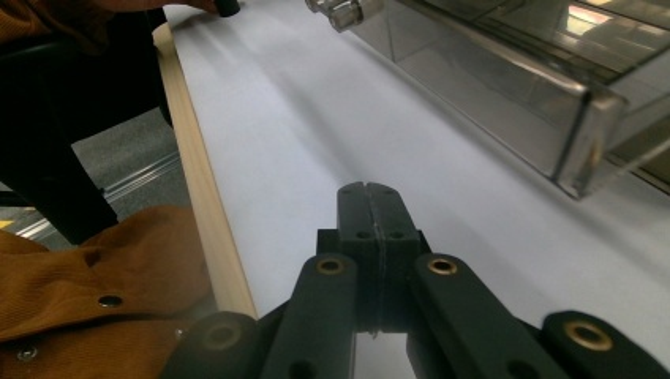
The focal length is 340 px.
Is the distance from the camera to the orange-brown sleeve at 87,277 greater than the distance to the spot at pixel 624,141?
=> yep
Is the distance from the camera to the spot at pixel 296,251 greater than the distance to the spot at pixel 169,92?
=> nope
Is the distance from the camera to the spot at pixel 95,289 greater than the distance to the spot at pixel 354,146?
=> yep
